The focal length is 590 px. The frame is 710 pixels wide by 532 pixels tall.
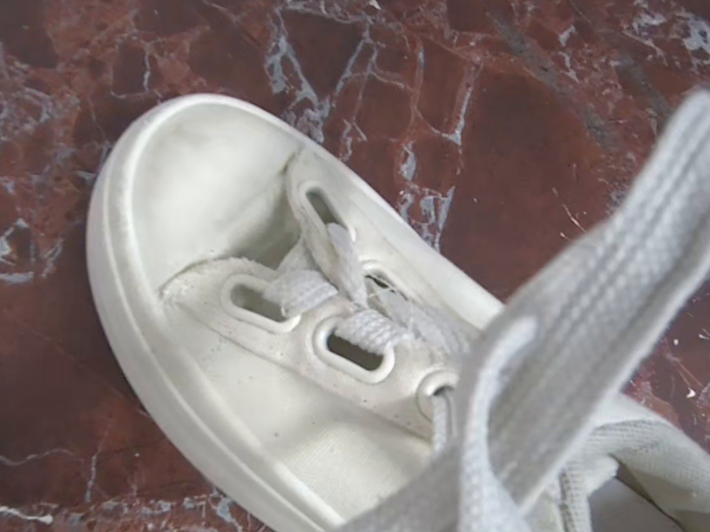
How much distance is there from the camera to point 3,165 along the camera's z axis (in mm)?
212

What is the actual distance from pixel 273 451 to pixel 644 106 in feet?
0.850

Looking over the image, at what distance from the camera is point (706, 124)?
95mm

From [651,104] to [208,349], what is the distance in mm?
262

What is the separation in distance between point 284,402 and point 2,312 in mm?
110

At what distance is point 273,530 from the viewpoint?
0.611ft

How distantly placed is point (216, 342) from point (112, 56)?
0.147 metres

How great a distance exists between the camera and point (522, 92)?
1.002 feet

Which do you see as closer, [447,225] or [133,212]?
[133,212]

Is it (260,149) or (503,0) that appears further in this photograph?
(503,0)

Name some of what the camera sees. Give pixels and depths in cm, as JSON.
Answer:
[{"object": "shoe", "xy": [217, 228], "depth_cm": 17.3}]

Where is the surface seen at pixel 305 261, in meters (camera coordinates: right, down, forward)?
(-0.016, -0.001, 0.172)

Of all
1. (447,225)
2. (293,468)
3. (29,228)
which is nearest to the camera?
(293,468)

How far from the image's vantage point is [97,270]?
0.180 metres

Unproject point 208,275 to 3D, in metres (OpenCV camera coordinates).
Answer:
(-0.043, 0.003, 0.167)

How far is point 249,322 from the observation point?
0.164m

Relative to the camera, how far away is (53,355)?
7.43 inches

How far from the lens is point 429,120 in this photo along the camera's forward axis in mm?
282
